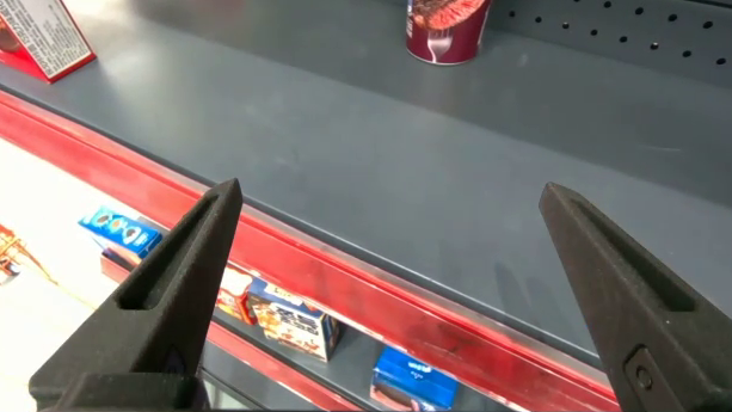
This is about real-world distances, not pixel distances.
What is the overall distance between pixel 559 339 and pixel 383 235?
0.113 m

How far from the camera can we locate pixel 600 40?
15.72 inches

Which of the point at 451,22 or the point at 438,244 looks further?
the point at 451,22

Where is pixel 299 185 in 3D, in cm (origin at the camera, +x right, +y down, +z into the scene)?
(-4.7, -1.4, 27.4)

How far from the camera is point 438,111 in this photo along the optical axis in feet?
1.069

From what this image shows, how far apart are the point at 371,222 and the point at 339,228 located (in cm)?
2.1

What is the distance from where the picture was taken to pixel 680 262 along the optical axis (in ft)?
0.780

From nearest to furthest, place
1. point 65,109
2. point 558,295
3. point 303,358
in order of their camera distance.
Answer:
1. point 558,295
2. point 65,109
3. point 303,358

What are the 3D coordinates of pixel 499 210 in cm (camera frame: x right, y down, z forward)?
(9.0, 0.3, 26.1)

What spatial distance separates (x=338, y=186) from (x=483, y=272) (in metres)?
0.111

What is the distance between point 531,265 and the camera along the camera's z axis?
0.235 metres

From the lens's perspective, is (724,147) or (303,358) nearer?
(724,147)

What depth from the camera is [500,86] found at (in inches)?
13.70

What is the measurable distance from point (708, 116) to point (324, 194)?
1.084ft

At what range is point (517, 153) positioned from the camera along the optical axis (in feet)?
0.974

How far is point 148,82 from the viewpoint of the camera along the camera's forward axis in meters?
0.346

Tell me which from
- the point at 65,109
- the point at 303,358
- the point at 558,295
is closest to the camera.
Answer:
the point at 558,295

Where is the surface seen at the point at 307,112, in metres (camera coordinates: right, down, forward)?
(-0.048, -0.077, 0.323)

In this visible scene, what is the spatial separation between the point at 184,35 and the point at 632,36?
1.486 ft

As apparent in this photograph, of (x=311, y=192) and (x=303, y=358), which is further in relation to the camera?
(x=303, y=358)

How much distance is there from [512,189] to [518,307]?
0.090 meters

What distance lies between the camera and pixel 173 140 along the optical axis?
301 mm

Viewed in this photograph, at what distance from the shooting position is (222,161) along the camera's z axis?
0.288 meters
